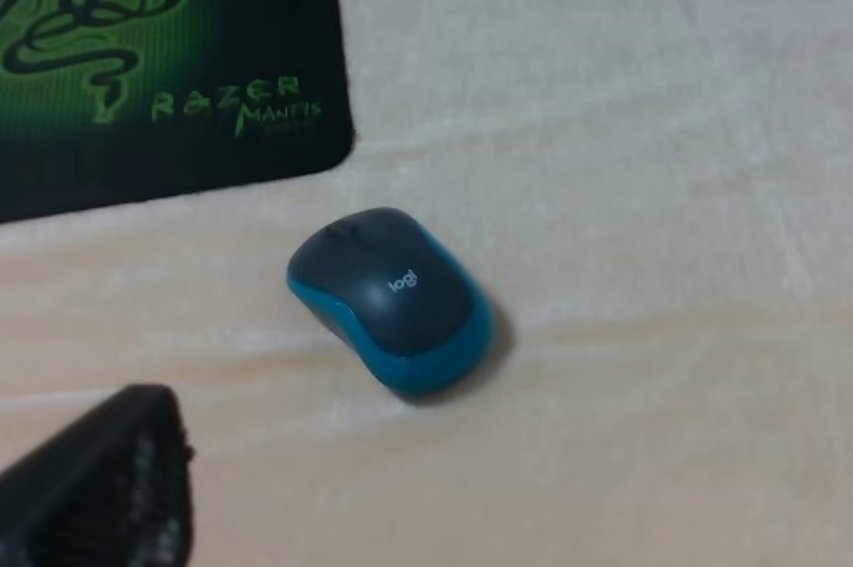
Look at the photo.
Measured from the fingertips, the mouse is 29 centimetres away.
